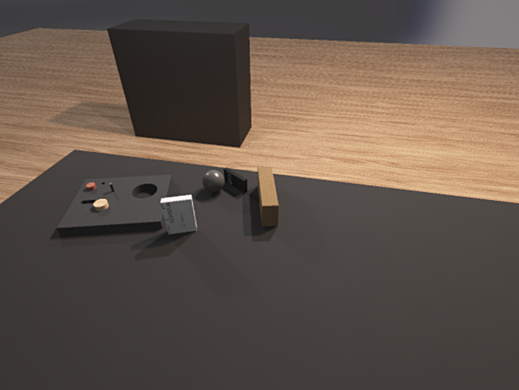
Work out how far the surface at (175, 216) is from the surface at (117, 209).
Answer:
11.5 cm.
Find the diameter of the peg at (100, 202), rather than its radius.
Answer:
2.1 cm.
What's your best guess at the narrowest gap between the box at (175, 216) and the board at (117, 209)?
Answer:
1.1 cm.
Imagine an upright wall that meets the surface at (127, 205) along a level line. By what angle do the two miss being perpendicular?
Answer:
0°.
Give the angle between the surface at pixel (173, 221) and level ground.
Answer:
90°.
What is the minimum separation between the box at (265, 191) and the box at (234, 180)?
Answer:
2.0 cm.
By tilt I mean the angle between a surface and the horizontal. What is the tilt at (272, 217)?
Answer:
90°.
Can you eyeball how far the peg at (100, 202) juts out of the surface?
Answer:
0.8 cm.
